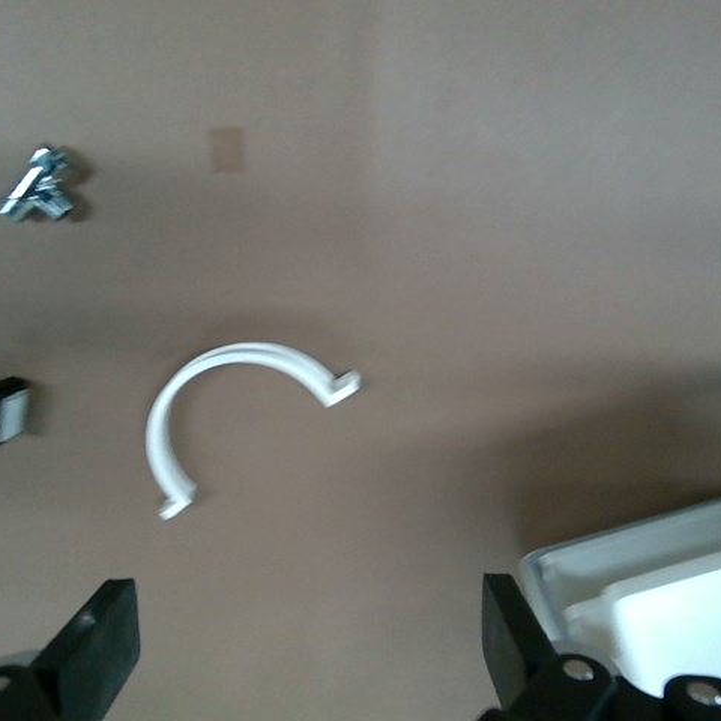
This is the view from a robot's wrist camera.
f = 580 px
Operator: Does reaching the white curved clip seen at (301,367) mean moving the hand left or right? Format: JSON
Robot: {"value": "left"}
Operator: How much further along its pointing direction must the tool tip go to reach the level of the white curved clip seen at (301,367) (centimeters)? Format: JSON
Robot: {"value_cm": 29.6}
